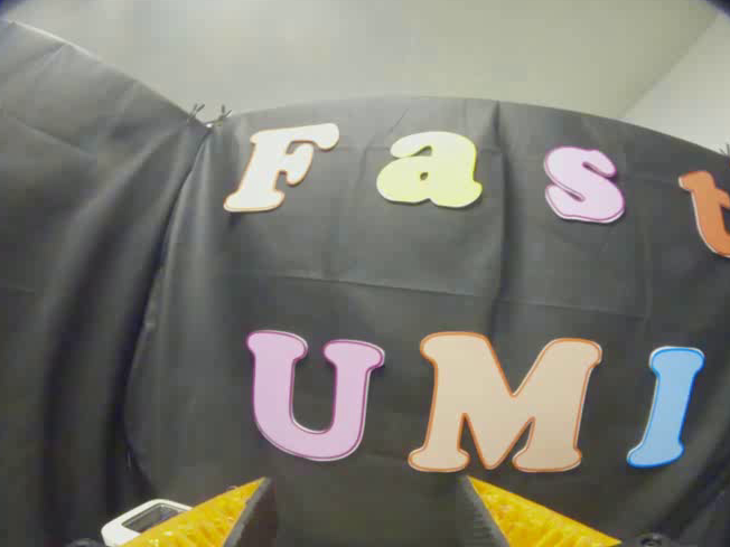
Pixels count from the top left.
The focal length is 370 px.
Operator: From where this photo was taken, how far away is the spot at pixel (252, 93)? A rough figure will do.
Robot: Roughly 105 centimeters
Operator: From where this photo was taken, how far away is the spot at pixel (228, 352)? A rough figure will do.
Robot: Roughly 78 centimeters
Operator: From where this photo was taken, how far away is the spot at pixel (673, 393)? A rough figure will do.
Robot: Roughly 56 centimeters
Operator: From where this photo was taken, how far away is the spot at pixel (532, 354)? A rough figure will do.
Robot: Roughly 66 centimeters
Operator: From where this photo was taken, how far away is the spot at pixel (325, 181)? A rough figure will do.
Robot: Roughly 88 centimeters
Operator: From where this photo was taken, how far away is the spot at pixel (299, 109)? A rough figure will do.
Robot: Roughly 99 centimeters
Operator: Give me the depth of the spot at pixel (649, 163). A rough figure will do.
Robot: Roughly 75 centimeters
